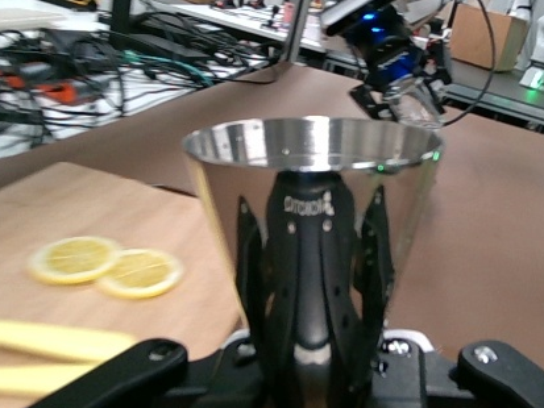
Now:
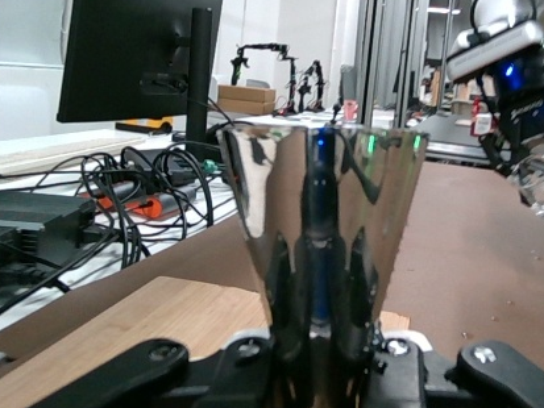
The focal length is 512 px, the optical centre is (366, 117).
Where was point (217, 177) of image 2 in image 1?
[138, 68]
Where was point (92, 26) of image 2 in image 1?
out of view
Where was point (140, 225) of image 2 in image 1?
[47, 109]
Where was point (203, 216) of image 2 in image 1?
[116, 106]
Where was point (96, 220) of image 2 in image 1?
[5, 98]
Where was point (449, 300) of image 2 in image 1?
hidden
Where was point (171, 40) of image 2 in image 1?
out of view
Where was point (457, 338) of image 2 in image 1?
hidden
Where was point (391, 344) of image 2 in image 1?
on the gripper
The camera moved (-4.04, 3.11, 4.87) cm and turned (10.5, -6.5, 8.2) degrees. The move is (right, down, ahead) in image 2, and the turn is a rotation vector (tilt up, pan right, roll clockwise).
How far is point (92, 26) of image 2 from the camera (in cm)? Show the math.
Match in image 1: out of view, so can't triangulate
Depth ~ 79.5 cm
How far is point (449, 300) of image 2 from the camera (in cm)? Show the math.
Match in image 1: hidden, so can't triangulate
Depth ~ 52.5 cm
